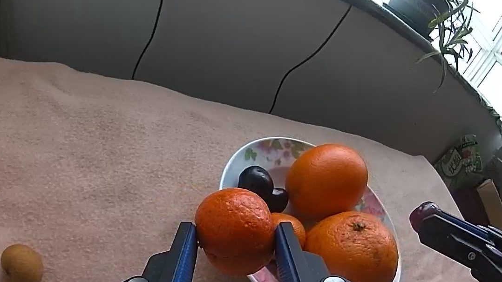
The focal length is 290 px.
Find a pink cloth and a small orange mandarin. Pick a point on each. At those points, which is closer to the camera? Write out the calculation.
Pink cloth: pixel (78, 145), depth ≈ 20.8 cm
Small orange mandarin: pixel (234, 229), depth ≈ 11.1 cm
Depths: 11.1 < 20.8
Closer: small orange mandarin
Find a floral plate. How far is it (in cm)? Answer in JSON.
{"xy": [242, 159], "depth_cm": 23.1}
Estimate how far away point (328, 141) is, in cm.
36.6
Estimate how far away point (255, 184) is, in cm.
20.5
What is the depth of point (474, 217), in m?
0.646
